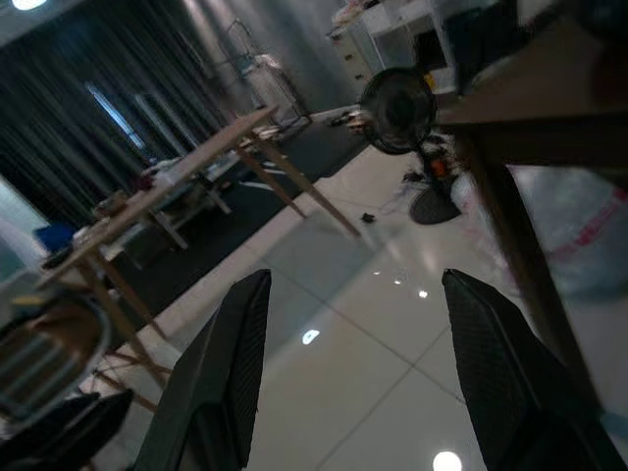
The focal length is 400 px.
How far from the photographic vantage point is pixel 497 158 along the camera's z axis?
0.493 meters

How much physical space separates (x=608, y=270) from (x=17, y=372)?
1.775 meters

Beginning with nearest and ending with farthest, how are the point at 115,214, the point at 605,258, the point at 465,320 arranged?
1. the point at 465,320
2. the point at 605,258
3. the point at 115,214

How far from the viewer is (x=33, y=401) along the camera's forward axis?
132.3 cm

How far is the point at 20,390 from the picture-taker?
1.305 meters

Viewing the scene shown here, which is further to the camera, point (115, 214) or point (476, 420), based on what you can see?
point (115, 214)

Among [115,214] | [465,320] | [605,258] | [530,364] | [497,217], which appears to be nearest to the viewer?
[530,364]

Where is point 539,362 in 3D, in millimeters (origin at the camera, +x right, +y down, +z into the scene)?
(41, 25, 73)

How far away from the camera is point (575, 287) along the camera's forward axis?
1083 mm

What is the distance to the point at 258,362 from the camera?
0.307ft

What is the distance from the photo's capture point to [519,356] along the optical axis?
75mm

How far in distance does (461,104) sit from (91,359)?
4.747ft

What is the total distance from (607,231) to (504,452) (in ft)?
3.879

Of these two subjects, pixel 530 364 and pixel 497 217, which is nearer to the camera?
pixel 530 364

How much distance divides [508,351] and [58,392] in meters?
1.641

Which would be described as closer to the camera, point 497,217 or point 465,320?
point 465,320

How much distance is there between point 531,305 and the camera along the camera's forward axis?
0.666 m

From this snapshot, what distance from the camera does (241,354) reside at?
7.8 cm

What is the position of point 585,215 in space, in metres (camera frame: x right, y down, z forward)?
(0.687, -0.033, 1.018)

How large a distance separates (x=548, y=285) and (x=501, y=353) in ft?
2.122

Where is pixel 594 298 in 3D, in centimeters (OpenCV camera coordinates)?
(74.6, 18.8, 107.1)

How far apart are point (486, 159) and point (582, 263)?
0.756 meters

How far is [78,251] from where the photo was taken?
1.517 metres
